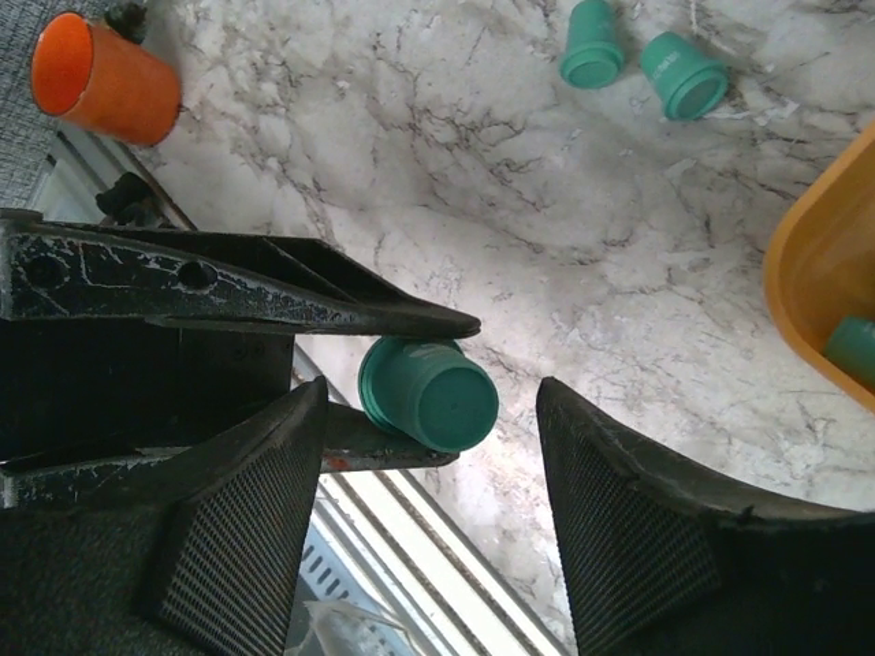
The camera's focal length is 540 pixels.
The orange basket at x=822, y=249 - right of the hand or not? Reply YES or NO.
YES

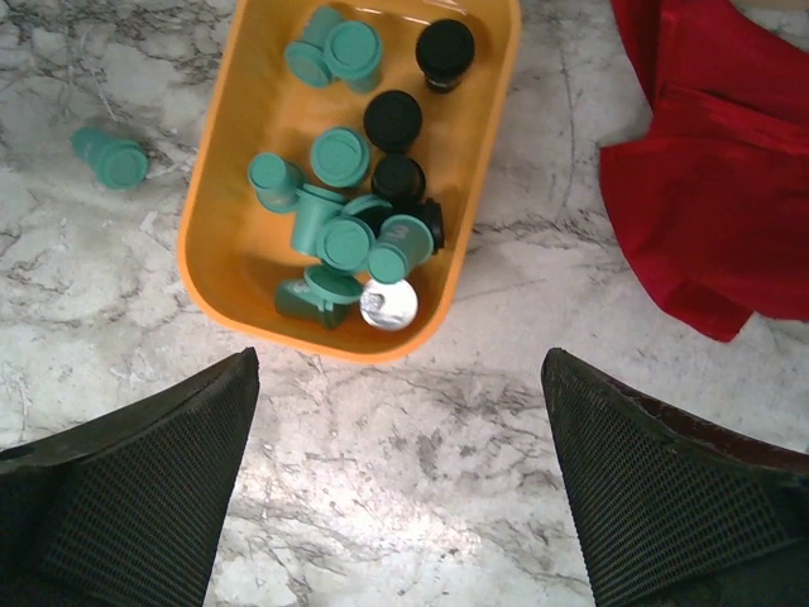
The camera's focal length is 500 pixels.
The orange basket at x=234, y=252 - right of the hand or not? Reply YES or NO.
NO

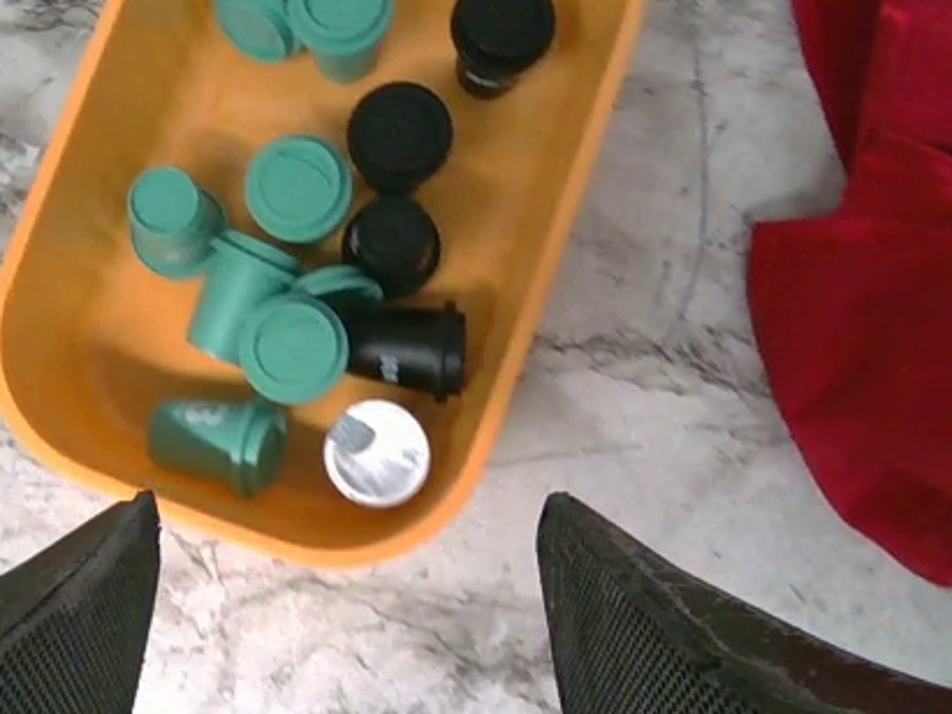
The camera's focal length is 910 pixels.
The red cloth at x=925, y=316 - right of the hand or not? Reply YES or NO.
YES

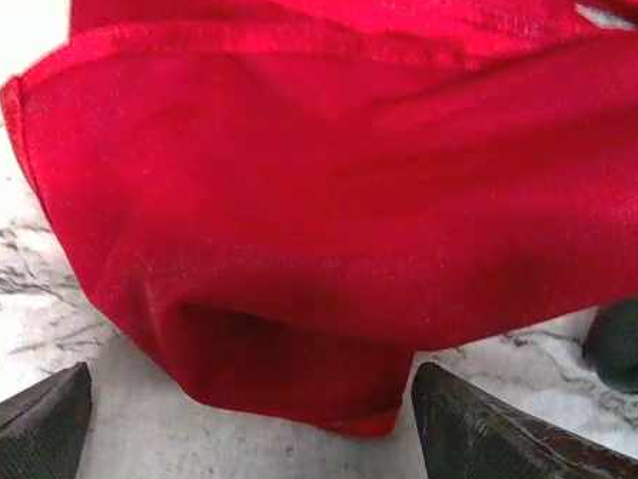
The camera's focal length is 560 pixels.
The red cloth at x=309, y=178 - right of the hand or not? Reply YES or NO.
YES

